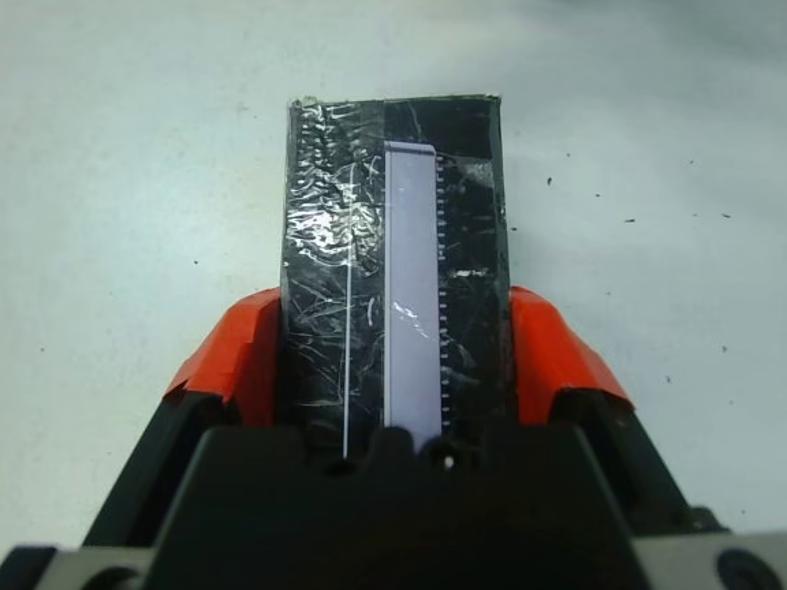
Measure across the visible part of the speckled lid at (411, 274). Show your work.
Physical size: about 6.1 cm
Opposite edges: (281, 278), (506, 272)
Apparent size = sqrt((506 - 281)^2 + (278 - 272)^2) = 225 px
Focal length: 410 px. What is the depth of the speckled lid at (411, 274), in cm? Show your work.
Depth = focal length * physical size / apparent size = 410 * 6.1 / 225 = 11.1 cm
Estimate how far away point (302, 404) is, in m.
0.106
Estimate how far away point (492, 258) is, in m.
0.111
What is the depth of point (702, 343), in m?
0.156
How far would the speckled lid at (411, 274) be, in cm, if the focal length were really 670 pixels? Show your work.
Depth = focal length * physical size / apparent size = 670 * 6.1 / 225 = 18.2 cm
